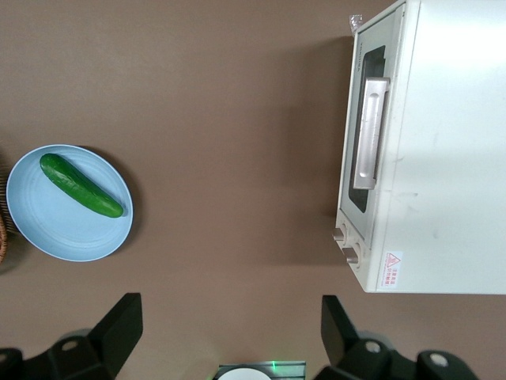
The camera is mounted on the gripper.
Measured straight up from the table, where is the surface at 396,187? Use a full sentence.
Relative to the table, the height of the surface at 396,187 is 8.2 inches.

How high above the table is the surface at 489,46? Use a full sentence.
Relative to the table, the height of the surface at 489,46 is 8.3 inches.

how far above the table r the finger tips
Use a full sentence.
To bring its tips level with the table, the hand must descend 16.6 inches.

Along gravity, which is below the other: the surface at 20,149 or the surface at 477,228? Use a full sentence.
Of the surface at 20,149 and the surface at 477,228, the surface at 20,149 is lower.

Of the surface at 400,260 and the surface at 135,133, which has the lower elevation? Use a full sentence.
Of the surface at 400,260 and the surface at 135,133, the surface at 135,133 is lower.

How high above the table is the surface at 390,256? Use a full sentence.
The surface at 390,256 is 8.2 inches above the table.

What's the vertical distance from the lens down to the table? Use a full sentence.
The lens's height over the table is 21.8 inches.

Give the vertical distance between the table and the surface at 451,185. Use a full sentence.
The surface at 451,185 is 8.2 inches above the table.

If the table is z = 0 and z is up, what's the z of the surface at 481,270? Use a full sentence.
Measured up from the table, the surface at 481,270 is at 8.2 inches.

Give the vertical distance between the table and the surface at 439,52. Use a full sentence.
The surface at 439,52 is 8.3 inches above the table.

